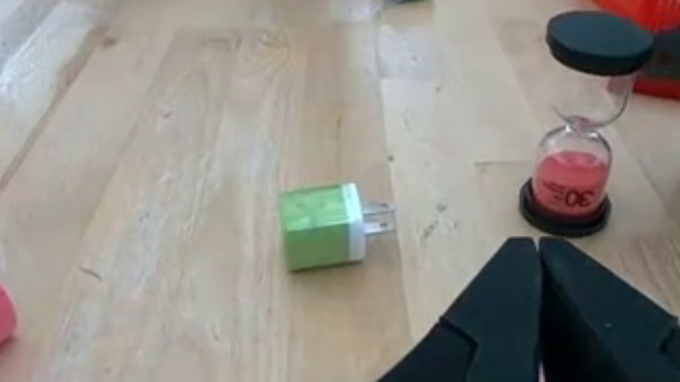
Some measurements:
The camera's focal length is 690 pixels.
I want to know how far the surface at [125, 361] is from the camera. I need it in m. 0.276
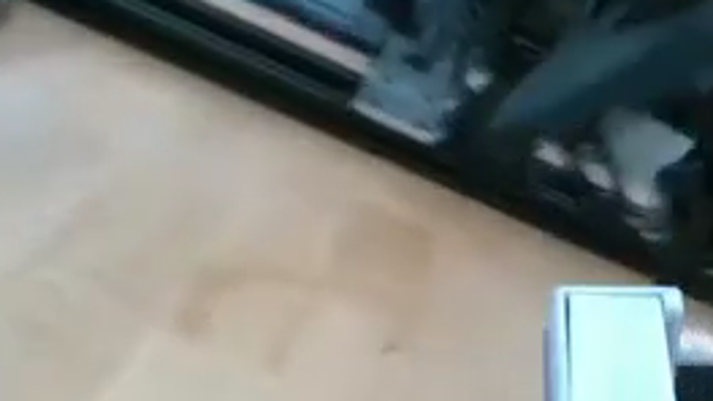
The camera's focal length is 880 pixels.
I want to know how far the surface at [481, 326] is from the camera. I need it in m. 0.387
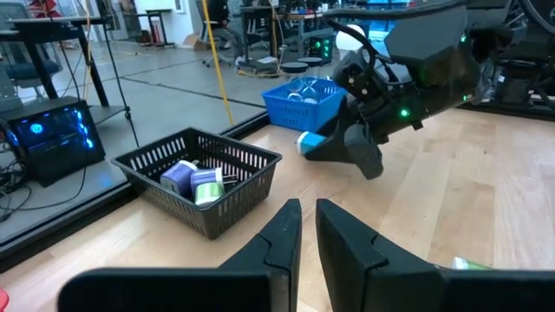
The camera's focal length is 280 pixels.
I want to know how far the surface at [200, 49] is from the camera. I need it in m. 5.499
